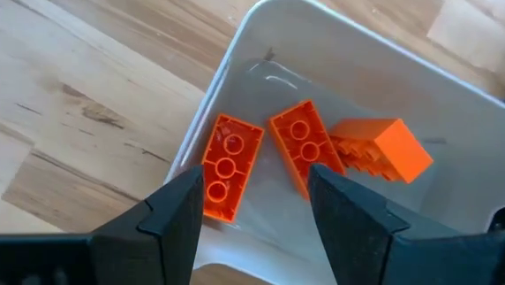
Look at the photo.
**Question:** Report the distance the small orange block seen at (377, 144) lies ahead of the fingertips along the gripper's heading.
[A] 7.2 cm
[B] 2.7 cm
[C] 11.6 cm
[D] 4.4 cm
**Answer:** D

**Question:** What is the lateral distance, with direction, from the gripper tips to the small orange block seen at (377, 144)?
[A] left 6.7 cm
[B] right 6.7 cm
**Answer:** B

